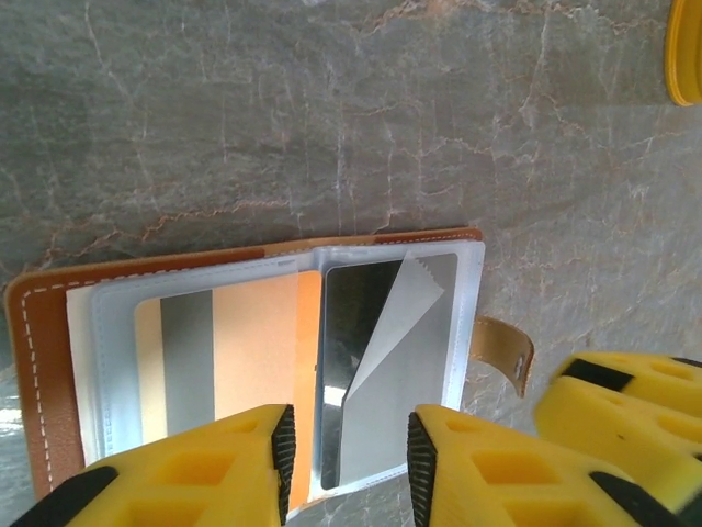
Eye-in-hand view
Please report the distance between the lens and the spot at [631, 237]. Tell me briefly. About 28.5 cm.
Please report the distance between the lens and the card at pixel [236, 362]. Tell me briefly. About 11.9 cm.
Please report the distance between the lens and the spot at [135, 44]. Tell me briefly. About 9.6 cm.
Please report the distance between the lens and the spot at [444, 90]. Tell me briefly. About 15.4 cm.
